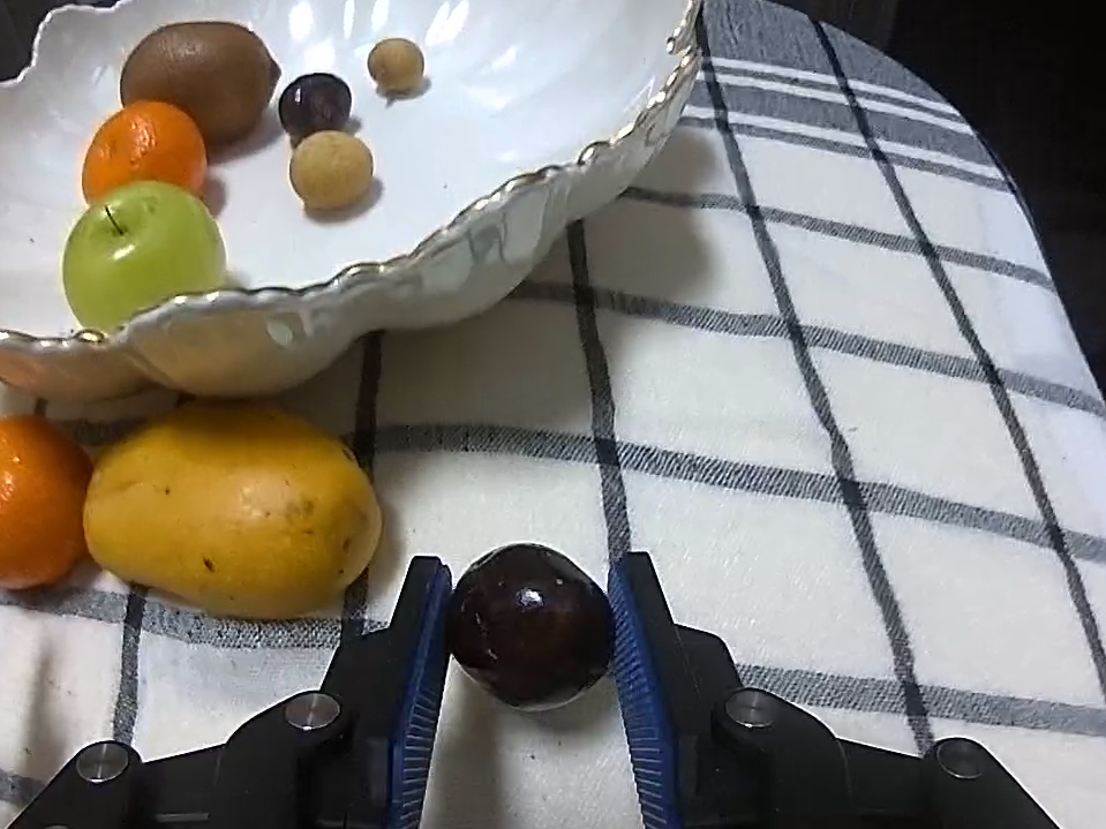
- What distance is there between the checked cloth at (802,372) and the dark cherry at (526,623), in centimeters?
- They're about 11.6 cm apart.
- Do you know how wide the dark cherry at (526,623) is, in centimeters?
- Close to 2.8 cm.
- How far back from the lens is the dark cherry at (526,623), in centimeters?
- About 10.6 cm.
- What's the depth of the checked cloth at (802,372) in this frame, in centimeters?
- 18.5 cm.
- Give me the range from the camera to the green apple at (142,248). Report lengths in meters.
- Close to 0.161 m.
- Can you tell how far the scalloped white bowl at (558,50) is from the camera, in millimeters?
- It's 248 mm away.
